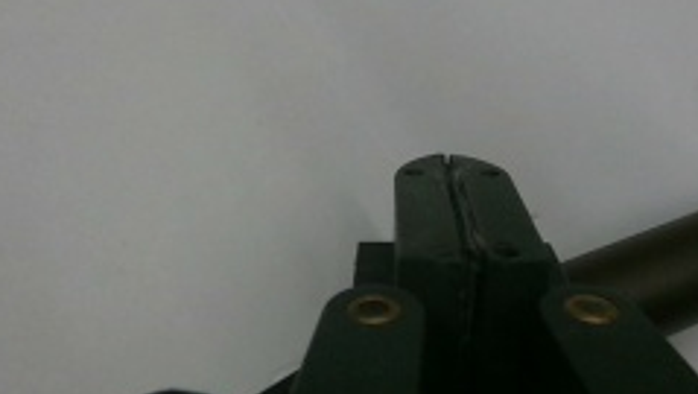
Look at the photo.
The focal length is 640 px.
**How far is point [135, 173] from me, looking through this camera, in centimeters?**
Looks like 13.2 centimeters.

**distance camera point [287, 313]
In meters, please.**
Close to 0.122 meters.

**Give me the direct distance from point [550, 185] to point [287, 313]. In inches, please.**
approx 2.3 inches

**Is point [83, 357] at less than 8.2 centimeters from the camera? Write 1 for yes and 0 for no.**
0

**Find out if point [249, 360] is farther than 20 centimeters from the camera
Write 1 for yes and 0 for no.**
0

